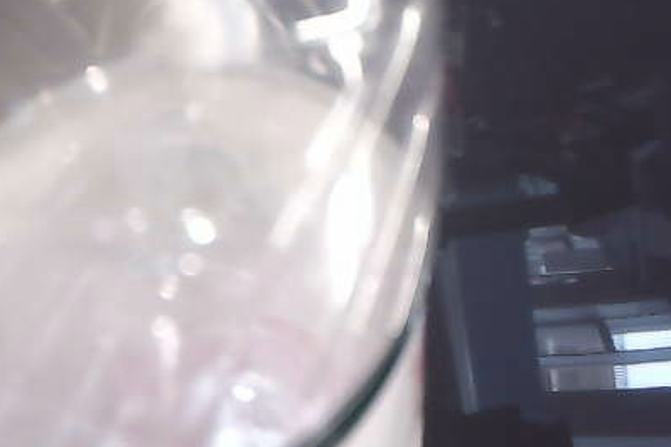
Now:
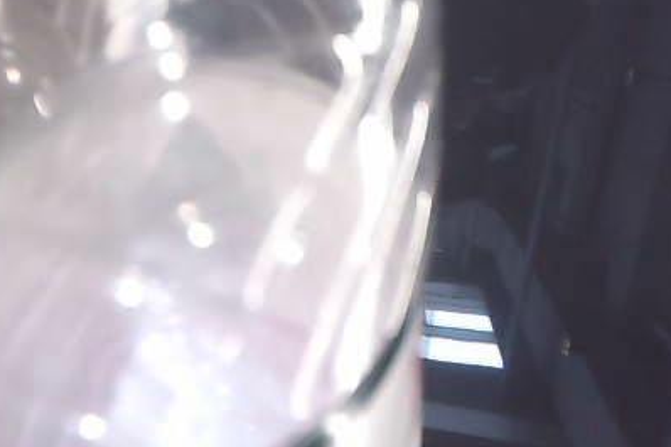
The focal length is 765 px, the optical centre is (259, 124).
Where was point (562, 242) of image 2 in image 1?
out of view
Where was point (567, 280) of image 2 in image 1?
out of view
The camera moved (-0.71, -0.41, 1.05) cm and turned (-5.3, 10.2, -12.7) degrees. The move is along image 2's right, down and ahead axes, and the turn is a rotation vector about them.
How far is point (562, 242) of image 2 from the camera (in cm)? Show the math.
Match in image 1: out of view, so can't triangulate
Depth by eye ≈ 43.7 cm
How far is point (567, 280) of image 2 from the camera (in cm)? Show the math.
Match in image 1: out of view, so can't triangulate
Depth by eye ≈ 43.9 cm
